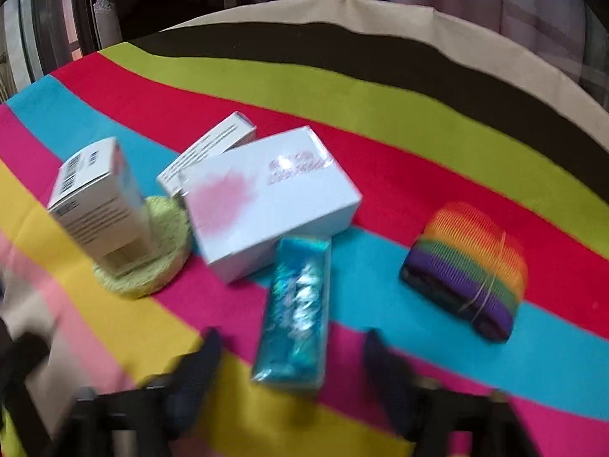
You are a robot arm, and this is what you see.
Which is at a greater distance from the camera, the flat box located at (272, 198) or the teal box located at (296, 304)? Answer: flat box
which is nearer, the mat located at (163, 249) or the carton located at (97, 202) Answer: carton
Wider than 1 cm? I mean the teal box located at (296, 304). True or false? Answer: true
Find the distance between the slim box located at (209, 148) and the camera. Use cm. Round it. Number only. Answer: 15
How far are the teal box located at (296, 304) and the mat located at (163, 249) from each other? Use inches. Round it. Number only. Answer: 4
